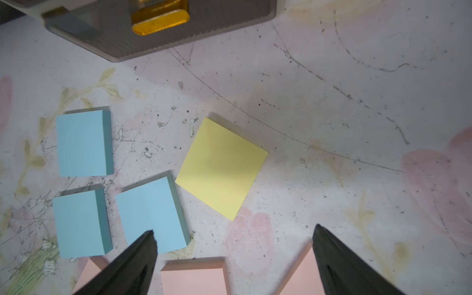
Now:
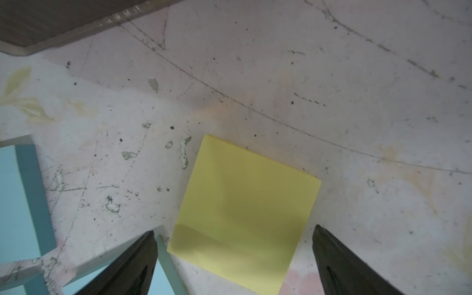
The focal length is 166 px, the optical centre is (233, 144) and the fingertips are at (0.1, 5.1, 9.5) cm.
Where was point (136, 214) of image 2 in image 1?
[160, 161]
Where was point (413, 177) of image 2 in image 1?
[330, 160]
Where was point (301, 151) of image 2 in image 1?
[261, 135]
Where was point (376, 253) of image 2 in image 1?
[301, 207]
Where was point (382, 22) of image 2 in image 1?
[319, 61]
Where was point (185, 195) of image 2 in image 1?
[189, 150]
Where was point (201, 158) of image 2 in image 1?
[200, 131]
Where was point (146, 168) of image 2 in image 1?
[170, 134]
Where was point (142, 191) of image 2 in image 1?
[165, 147]
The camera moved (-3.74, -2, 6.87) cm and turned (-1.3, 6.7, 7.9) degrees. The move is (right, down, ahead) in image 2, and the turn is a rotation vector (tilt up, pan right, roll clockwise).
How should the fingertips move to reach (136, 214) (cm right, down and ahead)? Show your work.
Same point in image 1: (160, 161)
Lens distortion: small
Without the rotation = (160, 161) rotated by (1.3, -6.7, -7.9) degrees = (139, 170)
Disparity in y = 170 - 214 = -44 px
Pixels from centre = 170 - 144 = 26 px
Depth = (focal length × move down - pixels from centre × move ahead) / disparity = (166 × (-2) - 26 × 6.87) / (-44) = (-332 - 178.62) / (-44) = -510.62 / (-44) = 11.6 cm
Right of the camera ≈ -6.8 cm
Down from the camera ≈ 4.6 cm
From the fingertips = (right, down, depth) - fingertips = (-6.8, 4.6, 11.6) - (0.1, 5.1, 9.5) = (-6.9, -0.5, 2.1) cm
Between the fingers? no
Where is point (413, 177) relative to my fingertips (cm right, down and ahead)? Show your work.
Same point in image 1: (330, 160)
Lens distortion: small
Without the rotation = (330, 160) rotated by (1.3, -6.7, -7.9) degrees = (306, 144)
Disparity in x = 306 - 413 = -107 px
Pixels from centre = 306 - 233 = 73 px
Depth = (focal length × move right - pixels from centre × move ahead) / disparity = (166 × (-3.74) - 73 × 6.87) / (-107) = (-620.84 - 501.51) / (-107) = -1122.35 / (-107) = 10.5 cm
Right of the camera = (x - centre x) × depth / focal length = (413 - 233) × 10.5 / 166 = 11.4 cm
Down from the camera = (y - centre y) × depth / focal length = (177 - 144) × 10.5 / 166 = 2.1 cm
From the fingertips = (right, down, depth) - fingertips = (11.4, 2.1, 10.5) - (0.1, 5.1, 9.5) = (11.3, -3.0, 1.0) cm
Between the fingers? no
